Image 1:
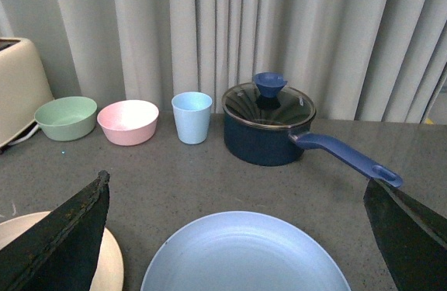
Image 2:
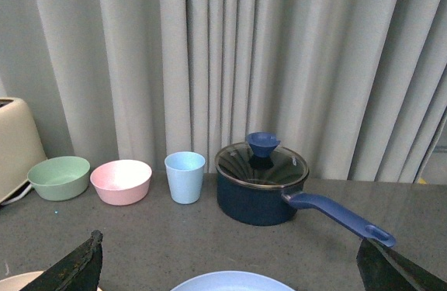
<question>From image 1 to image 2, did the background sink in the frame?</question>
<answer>yes</answer>
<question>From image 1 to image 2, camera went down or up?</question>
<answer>up</answer>
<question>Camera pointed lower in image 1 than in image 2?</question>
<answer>yes</answer>
